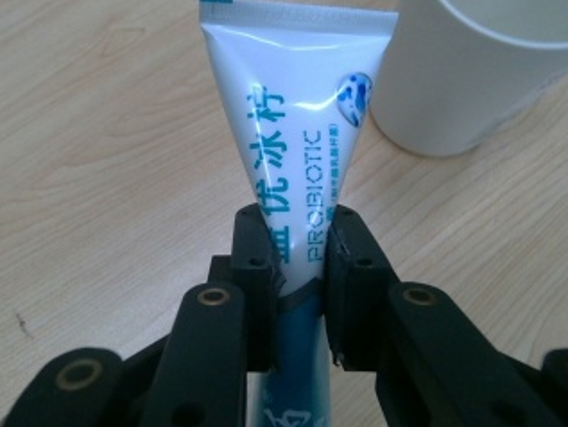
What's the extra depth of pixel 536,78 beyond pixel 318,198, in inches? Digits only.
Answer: 2.1
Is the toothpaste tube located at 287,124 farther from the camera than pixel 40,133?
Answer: No
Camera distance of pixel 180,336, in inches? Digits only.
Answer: 2.4
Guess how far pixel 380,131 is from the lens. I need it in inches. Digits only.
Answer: 8.8
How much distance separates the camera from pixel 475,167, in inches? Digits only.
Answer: 8.6
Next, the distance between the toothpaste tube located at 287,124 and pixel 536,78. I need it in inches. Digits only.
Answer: 4.3
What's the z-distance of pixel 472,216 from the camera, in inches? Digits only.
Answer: 8.3
